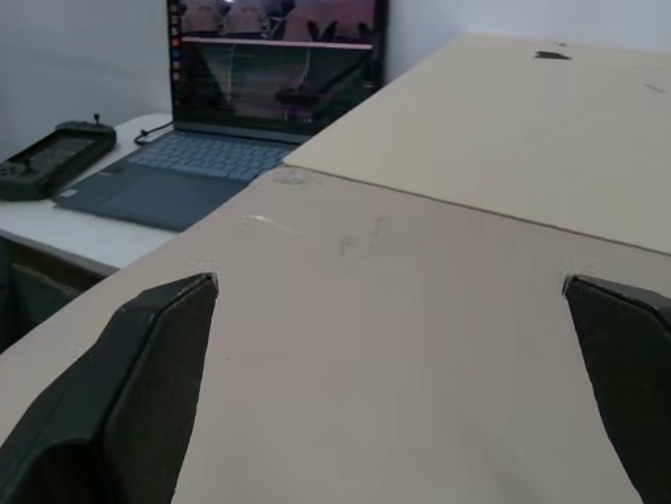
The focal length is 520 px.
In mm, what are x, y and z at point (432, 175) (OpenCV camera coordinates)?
(63, -49, 336)

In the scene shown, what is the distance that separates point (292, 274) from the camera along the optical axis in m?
0.25

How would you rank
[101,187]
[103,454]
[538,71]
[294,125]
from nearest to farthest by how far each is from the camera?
[103,454] → [538,71] → [101,187] → [294,125]

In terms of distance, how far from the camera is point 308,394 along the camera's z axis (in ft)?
0.60

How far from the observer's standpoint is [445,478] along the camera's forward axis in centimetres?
15.6

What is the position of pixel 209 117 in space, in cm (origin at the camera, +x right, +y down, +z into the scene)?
(-19.1, -20.4, 79.6)

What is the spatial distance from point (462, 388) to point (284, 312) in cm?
8.1

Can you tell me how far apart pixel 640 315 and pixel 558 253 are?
0.20 meters

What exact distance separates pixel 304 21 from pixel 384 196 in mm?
462

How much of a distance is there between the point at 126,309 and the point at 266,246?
19.2cm

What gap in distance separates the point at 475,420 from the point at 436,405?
0.56 inches

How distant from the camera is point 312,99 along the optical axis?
72.3 centimetres

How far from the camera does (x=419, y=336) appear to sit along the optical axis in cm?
21.1

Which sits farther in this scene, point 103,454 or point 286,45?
point 286,45

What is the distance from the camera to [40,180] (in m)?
0.63

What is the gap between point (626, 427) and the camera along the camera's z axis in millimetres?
80

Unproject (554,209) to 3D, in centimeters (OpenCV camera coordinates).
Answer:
(12.6, -2.4, 29.6)

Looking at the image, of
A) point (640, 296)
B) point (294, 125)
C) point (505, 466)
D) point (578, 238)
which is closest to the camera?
point (640, 296)

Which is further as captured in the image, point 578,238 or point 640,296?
point 578,238

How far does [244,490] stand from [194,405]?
75mm

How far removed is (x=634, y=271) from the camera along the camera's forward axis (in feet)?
0.81

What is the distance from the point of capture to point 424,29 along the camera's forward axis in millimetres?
655

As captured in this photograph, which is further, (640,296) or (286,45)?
(286,45)
